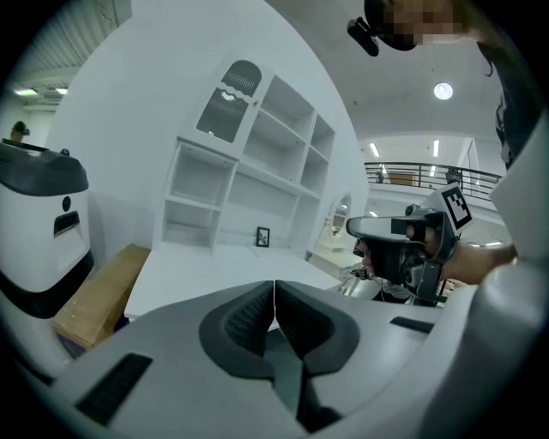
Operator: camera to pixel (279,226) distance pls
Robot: 45.8 inches
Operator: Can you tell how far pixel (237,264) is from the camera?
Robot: 25.4 inches
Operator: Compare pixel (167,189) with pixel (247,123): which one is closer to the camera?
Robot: Pixel (167,189)
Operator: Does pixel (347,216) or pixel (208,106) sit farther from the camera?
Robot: Pixel (347,216)
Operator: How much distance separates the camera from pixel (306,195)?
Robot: 39.5 inches
